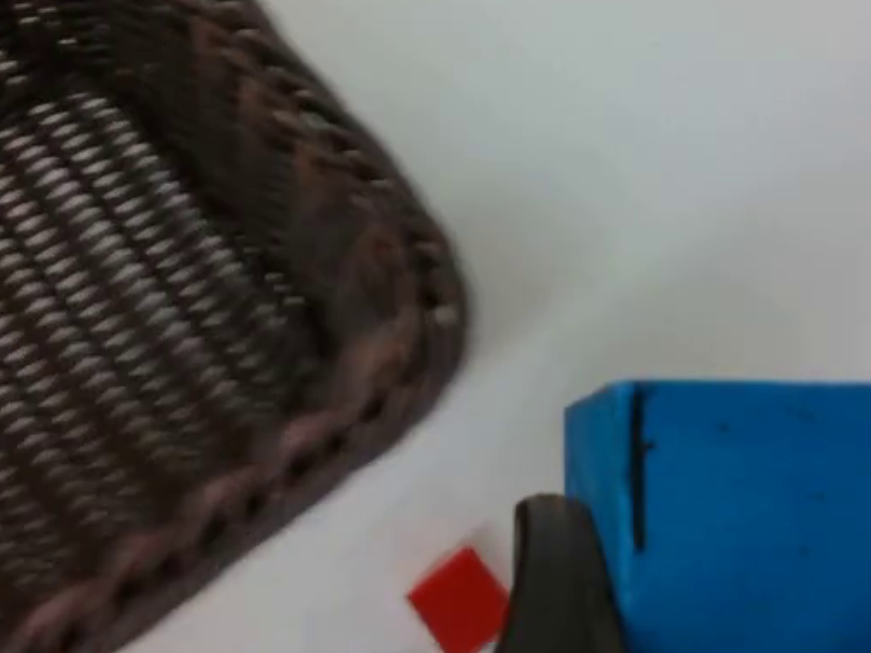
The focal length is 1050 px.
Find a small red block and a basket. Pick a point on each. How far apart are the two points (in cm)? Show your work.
Small red block: at (459, 600), depth ≈ 36.0 cm
Basket: at (163, 297), depth ≈ 42.9 cm
Offset across the image ≈ 15.5 cm
Depth offset = 42.9 - 36.0 = 6.9 cm
Straight-line distance = √(offset across the image² + depth offset²) = √(15.5² + 6.9²) = 17.0 cm
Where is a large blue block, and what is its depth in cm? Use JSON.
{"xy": [783, 522], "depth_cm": 9.3}
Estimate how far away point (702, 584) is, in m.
0.093
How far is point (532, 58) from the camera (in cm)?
47.1
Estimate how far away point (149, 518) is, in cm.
39.3
